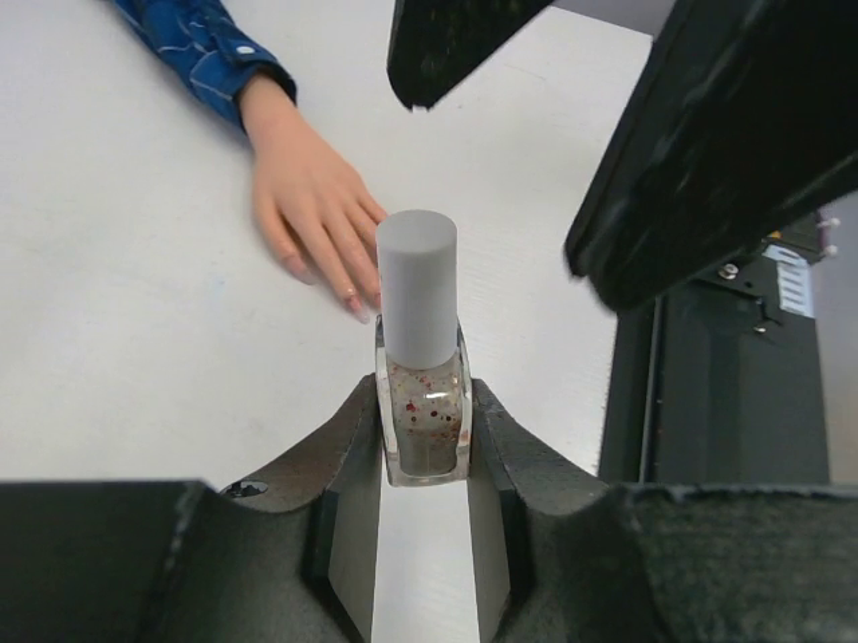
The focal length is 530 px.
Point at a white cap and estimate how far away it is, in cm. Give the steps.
Position in the image: (416, 240)
Endpoints: (381, 290), (456, 290)
Size in the image = 456 - 381 = 75 px
Actual size ≈ 1.5 cm
Distance = focal length · actual size / size in the image = 530 · 1.5 / 75 = 10.6 cm
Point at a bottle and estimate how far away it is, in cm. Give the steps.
Position in the image: (421, 355)
Endpoints: (376, 352), (463, 343)
Size in the image = √((463 - 376)² + (352 - 343)²) = 87 px
Actual size ≈ 2.0 cm
Distance = focal length · actual size / size in the image = 530 · 2.0 / 87 = 12.2 cm
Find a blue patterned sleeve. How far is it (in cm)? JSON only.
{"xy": [192, 34], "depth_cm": 45.3}
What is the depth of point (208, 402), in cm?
34.8
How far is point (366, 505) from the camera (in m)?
0.10
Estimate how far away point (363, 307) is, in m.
0.39
